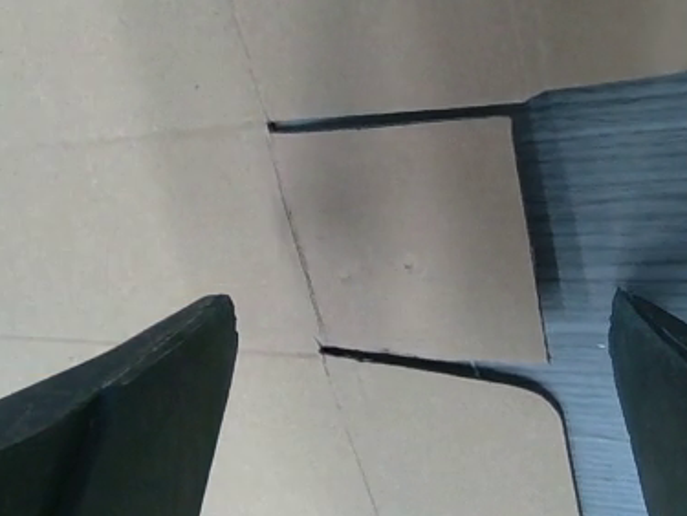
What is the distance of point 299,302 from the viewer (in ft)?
0.62

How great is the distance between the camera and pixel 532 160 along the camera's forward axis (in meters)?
0.14

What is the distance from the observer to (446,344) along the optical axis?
0.17 metres

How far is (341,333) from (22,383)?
14.4 cm

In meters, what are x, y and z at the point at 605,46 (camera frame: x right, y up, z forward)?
(0.046, 0.037, 0.121)

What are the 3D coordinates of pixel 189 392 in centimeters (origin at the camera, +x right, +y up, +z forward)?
(-2.6, -2.3, 12.7)

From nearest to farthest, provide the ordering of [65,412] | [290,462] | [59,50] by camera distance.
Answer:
1. [65,412]
2. [59,50]
3. [290,462]

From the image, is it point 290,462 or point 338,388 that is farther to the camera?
point 290,462

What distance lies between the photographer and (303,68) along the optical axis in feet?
0.50

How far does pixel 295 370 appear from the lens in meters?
0.20

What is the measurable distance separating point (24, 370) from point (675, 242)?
0.22 metres

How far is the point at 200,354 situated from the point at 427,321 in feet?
0.18

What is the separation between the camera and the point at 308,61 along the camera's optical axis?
0.15 meters

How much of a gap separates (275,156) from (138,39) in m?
0.04

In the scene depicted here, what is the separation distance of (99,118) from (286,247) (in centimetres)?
5.8

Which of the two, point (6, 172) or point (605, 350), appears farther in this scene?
point (6, 172)

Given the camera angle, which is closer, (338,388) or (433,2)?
(433,2)

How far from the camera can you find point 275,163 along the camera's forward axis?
0.552ft

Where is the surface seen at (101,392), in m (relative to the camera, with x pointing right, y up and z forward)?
(-0.031, -0.017, 0.098)

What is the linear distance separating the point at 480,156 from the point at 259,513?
6.19 inches

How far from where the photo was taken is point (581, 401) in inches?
6.41

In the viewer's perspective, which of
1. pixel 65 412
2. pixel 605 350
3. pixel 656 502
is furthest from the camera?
pixel 605 350

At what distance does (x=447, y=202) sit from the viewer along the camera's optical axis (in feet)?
0.49
